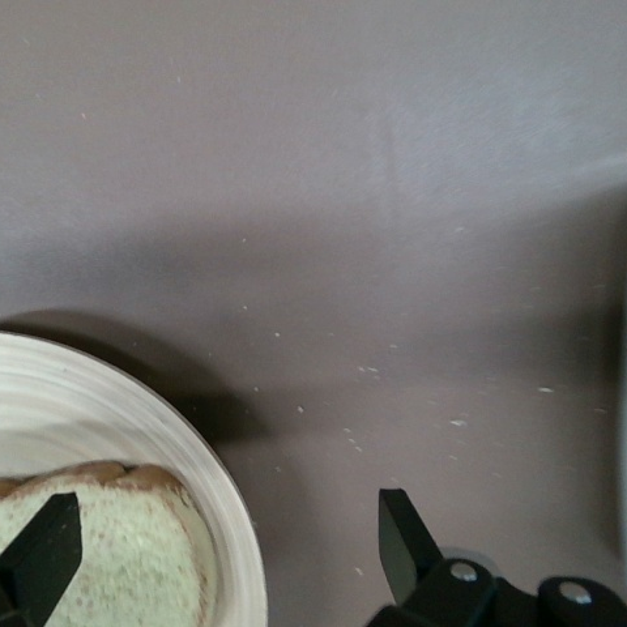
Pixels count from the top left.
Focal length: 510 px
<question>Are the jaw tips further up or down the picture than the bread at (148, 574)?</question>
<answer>The jaw tips are further up in the picture.</answer>
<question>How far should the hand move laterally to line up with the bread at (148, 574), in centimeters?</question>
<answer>Just about 4.6 centimeters left.</answer>
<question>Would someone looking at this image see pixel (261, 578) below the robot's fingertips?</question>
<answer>Yes.</answer>
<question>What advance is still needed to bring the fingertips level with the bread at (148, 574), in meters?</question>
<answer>0.081 meters from the fingertips.</answer>
